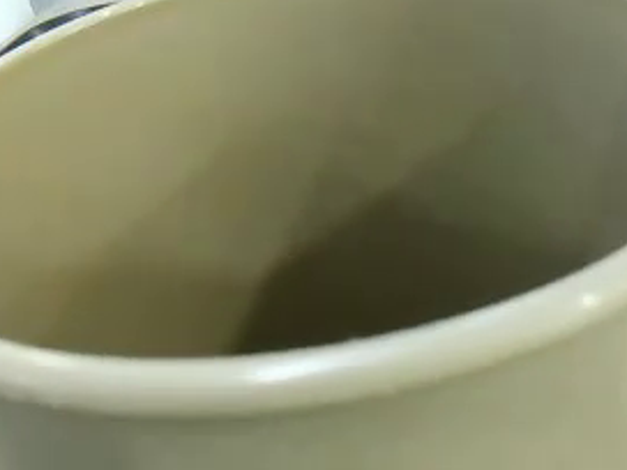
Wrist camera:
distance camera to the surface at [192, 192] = 4.5 inches
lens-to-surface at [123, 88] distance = 4.0 inches
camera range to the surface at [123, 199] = 4.2 inches
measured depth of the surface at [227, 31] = 4.2 inches
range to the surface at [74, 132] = 3.9 inches
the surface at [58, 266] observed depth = 3.9 inches
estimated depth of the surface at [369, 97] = 4.5 inches
